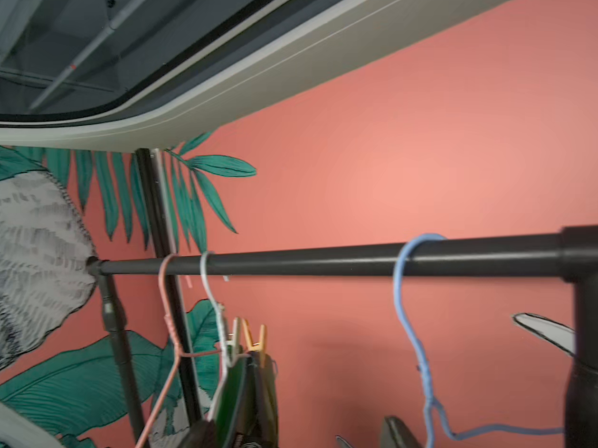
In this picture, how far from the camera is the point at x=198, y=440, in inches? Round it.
~3 inches
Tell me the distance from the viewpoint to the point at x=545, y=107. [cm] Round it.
~42 centimeters
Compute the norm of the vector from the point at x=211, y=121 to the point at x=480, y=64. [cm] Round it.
~50 centimeters
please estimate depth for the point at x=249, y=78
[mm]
~547 millimeters
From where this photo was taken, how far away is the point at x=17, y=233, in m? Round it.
~0.61 meters
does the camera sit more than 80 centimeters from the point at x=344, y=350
No
